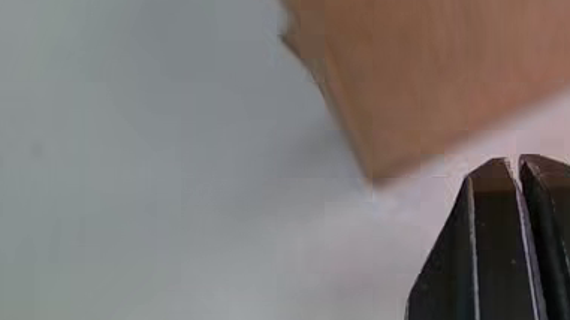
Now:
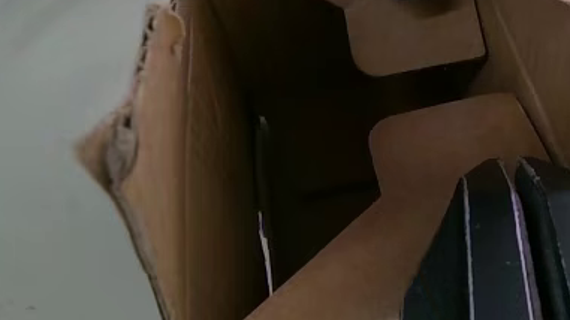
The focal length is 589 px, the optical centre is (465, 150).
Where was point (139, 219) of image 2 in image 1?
on the gripper
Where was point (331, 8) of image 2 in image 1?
out of view
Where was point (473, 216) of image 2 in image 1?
on the gripper
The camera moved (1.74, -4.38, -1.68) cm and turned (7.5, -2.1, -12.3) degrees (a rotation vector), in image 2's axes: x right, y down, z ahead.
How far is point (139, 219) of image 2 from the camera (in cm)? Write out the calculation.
In image 1: it moves with the camera, so can't triangulate
Depth ≈ 6.8 cm
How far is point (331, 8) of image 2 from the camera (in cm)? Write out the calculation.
In image 1: out of view, so can't triangulate
Depth ≈ 15.2 cm
